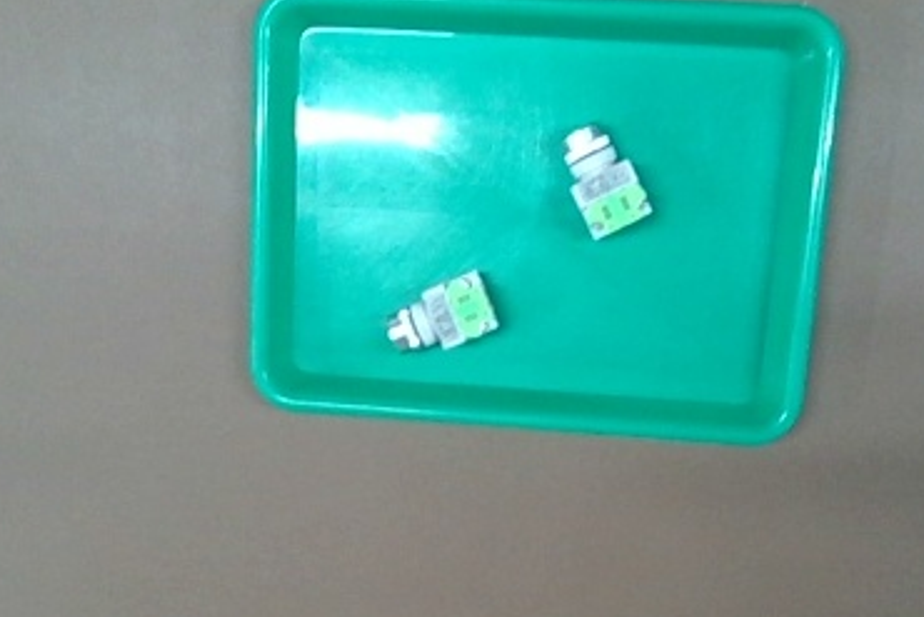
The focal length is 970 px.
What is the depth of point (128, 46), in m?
0.593
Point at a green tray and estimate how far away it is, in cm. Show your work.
Pixel: (415, 108)
Edges: (256, 202), (822, 226)
Apparent size = sqrt((822 - 256)^2 + (226 - 202)^2) = 567 px
Actual size ≈ 33.7 cm
Distance from the camera = focal length * actual size / apparent size = 970 * 33.7 / 567 = 57.7 cm
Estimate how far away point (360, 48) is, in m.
0.582
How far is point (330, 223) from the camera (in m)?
0.605
